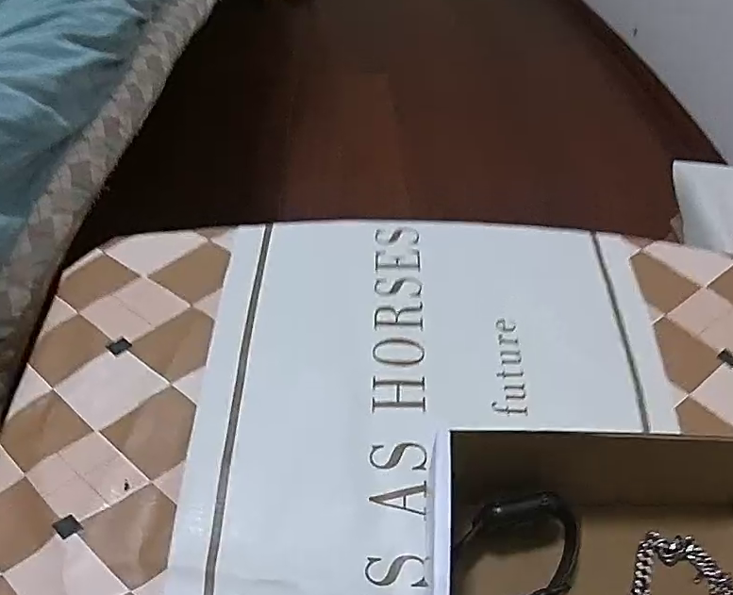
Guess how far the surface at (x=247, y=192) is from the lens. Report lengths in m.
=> 1.167 m
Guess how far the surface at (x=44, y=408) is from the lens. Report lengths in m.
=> 0.307 m
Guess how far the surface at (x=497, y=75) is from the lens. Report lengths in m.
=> 1.509 m
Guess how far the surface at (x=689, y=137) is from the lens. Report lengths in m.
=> 1.275 m
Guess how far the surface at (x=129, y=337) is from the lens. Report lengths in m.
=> 0.341 m
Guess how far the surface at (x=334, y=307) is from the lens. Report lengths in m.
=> 0.347 m
